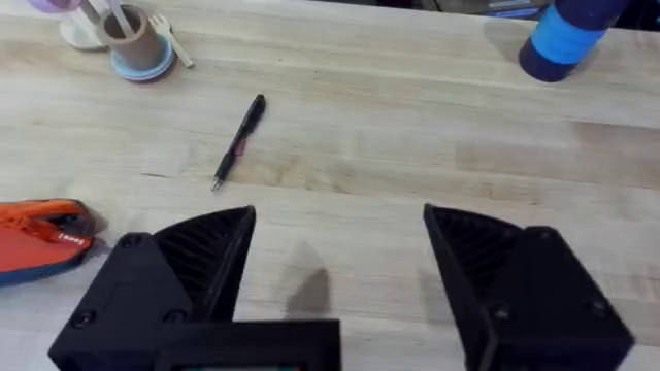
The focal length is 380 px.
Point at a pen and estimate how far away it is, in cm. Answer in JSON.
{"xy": [253, 114], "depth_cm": 48.2}
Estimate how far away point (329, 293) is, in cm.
40.3
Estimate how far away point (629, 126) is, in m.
0.502
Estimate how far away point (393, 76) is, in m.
0.524
